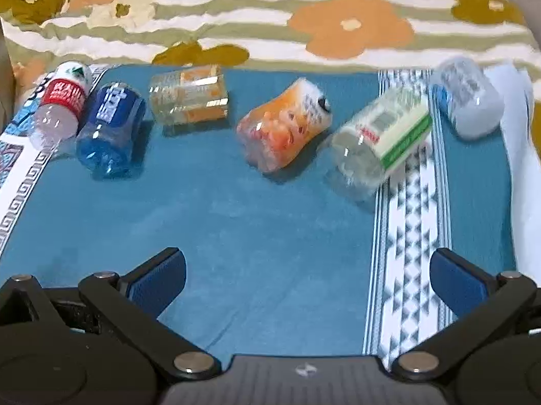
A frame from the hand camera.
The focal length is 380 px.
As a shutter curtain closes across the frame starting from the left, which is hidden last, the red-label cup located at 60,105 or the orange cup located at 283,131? The orange cup.
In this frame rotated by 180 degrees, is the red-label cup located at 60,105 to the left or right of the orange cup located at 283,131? Right.
